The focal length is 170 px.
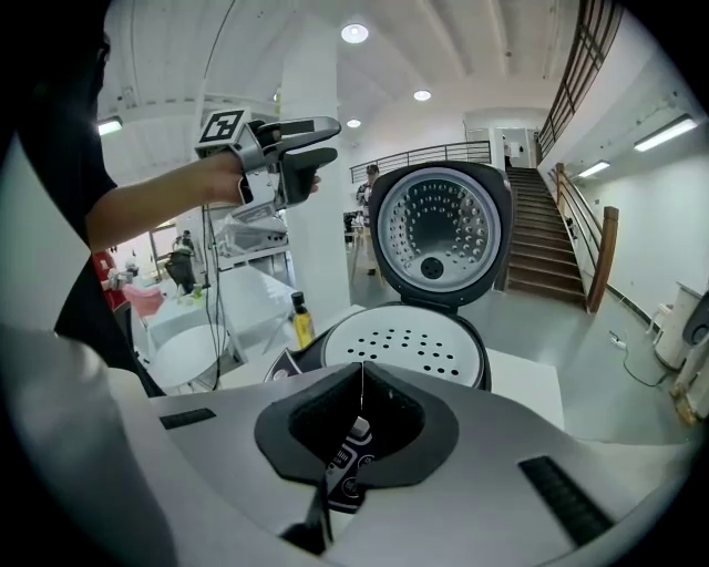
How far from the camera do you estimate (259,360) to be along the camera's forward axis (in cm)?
45.1

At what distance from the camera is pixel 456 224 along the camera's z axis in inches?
10.49

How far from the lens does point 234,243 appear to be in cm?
73.2

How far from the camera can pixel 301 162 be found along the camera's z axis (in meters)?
0.224

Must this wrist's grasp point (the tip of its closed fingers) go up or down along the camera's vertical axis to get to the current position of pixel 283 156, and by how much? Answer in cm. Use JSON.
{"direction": "up", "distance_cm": 22.0}

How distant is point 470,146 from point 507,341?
21.630ft

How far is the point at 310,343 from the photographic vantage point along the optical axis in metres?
0.257

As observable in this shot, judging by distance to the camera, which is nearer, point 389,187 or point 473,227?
point 473,227

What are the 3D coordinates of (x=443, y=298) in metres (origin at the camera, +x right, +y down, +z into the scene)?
(0.164, 0.034, 0.321)

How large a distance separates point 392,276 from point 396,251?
2.18 inches

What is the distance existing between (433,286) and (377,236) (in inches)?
6.35

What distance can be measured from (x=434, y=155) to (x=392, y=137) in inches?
76.44

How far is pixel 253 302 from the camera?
1.155 meters

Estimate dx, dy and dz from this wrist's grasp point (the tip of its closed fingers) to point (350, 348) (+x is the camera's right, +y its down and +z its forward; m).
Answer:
(-0.016, 0.069, 0.189)

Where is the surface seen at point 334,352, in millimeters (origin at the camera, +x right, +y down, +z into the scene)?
(-46, 112, 250)

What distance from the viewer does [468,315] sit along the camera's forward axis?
1523 millimetres

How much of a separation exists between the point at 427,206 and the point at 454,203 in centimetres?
5.0

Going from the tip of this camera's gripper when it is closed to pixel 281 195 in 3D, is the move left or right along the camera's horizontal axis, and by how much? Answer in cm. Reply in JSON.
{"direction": "left", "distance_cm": 10.9}

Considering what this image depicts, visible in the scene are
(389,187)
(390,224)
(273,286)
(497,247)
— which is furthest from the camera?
(273,286)

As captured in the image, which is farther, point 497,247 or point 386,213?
point 386,213

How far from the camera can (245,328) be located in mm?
852

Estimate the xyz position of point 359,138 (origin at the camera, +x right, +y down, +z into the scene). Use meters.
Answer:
(-0.163, -6.437, 6.155)

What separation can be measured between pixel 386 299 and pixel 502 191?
186.9 centimetres

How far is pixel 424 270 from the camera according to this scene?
0.333 metres

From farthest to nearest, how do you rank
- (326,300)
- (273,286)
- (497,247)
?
(273,286), (326,300), (497,247)

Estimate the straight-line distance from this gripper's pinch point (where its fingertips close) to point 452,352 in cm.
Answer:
23.5

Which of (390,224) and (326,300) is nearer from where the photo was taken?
(390,224)
